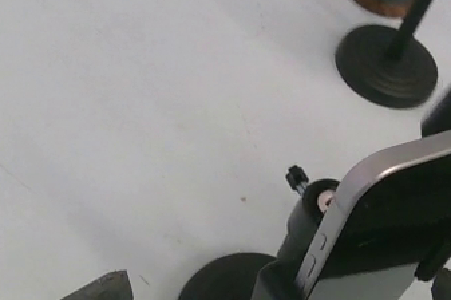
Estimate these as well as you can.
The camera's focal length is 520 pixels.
Should the camera swing left or right to carry the phone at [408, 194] away from the centre of the view?
left

Which gripper side, left or right, should face the phone for a sideways push, as the camera sees it?
right

